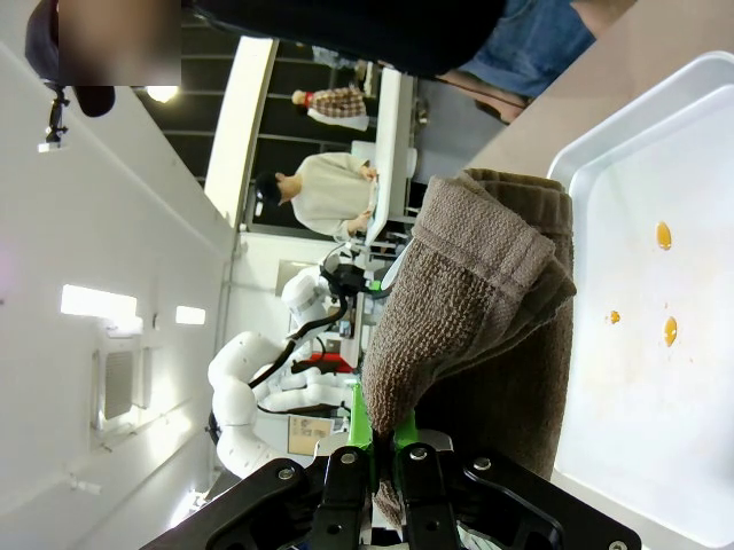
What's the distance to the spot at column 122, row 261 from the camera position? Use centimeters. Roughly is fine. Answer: Around 268 cm.
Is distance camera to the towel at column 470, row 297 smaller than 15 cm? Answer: Yes.
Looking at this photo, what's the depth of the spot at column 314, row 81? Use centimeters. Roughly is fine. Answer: Around 574 cm.
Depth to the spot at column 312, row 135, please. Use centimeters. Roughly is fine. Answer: Around 576 cm.
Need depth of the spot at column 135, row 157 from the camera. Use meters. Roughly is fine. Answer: Around 2.67 m.
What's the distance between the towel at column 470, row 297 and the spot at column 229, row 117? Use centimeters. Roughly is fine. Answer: Around 609 cm.
